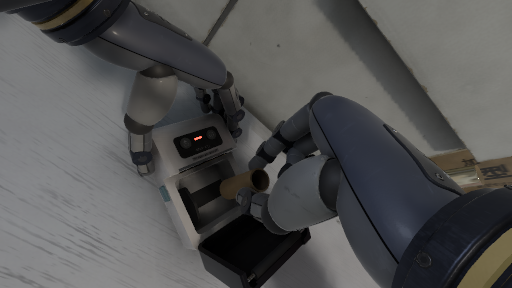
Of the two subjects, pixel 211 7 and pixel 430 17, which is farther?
pixel 211 7

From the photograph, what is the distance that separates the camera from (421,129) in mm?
268

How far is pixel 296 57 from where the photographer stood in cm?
26.2

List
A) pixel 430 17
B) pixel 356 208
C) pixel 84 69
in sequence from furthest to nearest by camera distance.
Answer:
pixel 84 69
pixel 430 17
pixel 356 208

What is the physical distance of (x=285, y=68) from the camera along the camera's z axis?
0.278m

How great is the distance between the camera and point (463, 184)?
462mm

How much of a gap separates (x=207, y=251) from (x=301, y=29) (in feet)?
0.757

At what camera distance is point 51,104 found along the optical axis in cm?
21.3

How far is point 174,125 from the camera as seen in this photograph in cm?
22.5

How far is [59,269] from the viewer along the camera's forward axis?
18.5cm

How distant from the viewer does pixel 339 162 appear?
0.309ft

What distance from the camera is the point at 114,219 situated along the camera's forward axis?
0.706ft

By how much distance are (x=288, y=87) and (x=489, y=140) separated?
20.8cm

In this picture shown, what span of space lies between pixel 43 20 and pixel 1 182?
0.143m

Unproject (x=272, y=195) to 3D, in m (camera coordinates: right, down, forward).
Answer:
(0.008, 0.026, 0.119)

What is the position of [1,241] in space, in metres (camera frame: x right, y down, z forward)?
(-0.188, 0.072, 0.172)

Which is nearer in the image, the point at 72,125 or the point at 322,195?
the point at 322,195

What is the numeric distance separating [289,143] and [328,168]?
0.080 metres

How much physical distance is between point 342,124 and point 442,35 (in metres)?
0.144

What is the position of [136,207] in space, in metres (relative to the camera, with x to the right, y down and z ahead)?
(-0.117, 0.062, 0.228)

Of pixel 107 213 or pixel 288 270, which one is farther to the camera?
pixel 288 270

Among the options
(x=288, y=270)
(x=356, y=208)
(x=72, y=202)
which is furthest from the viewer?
(x=288, y=270)

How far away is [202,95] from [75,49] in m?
0.134
